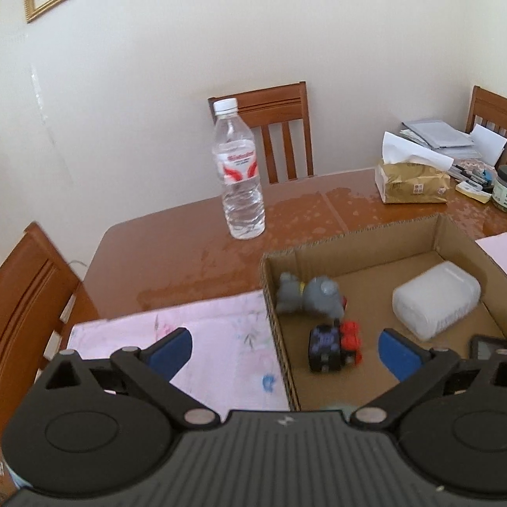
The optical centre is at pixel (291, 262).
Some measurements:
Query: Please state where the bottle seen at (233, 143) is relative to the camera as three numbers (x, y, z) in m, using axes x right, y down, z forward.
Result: -0.072, -0.164, 0.375
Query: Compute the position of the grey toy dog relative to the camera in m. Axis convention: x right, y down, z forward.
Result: 0.035, 0.034, 0.289
